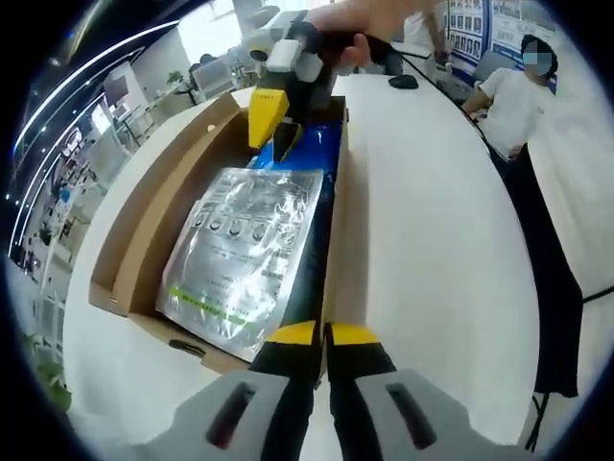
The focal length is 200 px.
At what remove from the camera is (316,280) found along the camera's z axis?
0.148 meters

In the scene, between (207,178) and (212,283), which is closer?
(212,283)

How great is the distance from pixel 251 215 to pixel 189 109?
35.46 inches

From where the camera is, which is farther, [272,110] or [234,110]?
[234,110]

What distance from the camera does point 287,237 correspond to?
145 millimetres

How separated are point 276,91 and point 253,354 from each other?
0.586ft

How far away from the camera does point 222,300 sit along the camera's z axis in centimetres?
12.6

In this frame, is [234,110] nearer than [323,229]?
No

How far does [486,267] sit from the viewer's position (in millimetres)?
169

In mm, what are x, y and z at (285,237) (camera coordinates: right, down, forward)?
(-24, 3, 145)

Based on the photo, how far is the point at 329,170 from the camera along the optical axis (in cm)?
18.0

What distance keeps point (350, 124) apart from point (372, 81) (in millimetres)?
321

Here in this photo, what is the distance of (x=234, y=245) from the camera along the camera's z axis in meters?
0.147

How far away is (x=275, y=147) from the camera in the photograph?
0.187 m

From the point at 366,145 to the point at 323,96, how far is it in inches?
5.79

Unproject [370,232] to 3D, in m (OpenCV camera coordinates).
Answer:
(0.056, -0.001, 0.213)

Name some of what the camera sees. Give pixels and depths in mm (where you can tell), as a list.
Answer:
- silver pouch (242, 252): 143 mm
- open box (144, 230)

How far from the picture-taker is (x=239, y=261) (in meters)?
0.140
